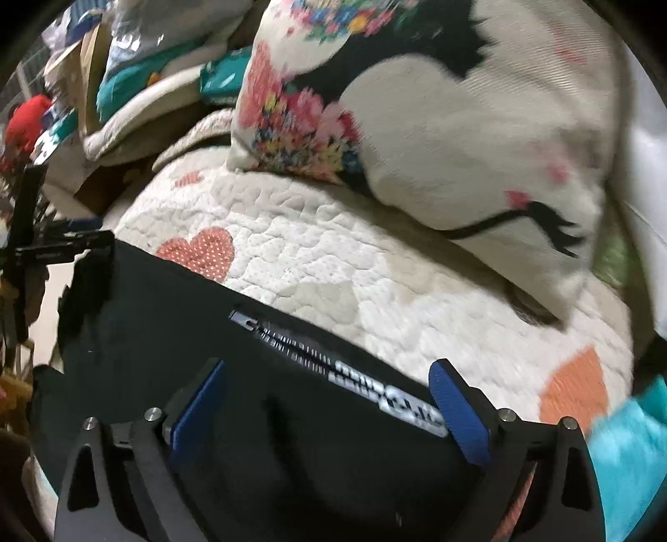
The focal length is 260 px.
Operator: Camera distance of the quilt at (334, 249) (cm)? No need to be exact. Reply in plain English.
Robot: 20 centimetres, roughly.
Operator: Depth reading at the pants at (188, 317) (cm)? No need to be exact. Reply in plain English.
Robot: 17 centimetres or so.
Operator: Compare the depth of the surface at (206, 272) and the surface at (237, 437); which is closer to the camera? Reply in plain English.
Robot: the surface at (237, 437)
Operator: Looking at this photo, what's the depth of the surface at (534, 350) (cm)? No need to be exact. Reply in plain English.
Robot: It's about 15 centimetres away.
Operator: Of the surface at (273, 221) and the surface at (156, 126), which one is farther from the camera? Reply in plain English.
Robot: The surface at (156, 126), I'd say.
Operator: how about the surface at (380, 192), is it farther than 9 centimetres from the camera
Write 1 for yes and 0 for no.
Robot: 1
Operator: how far is the pants at (188, 317) from the quilt at (334, 249) in real life
Measure in cm. No need to be exact. Reply in plain English.
Robot: They're about 12 centimetres apart.
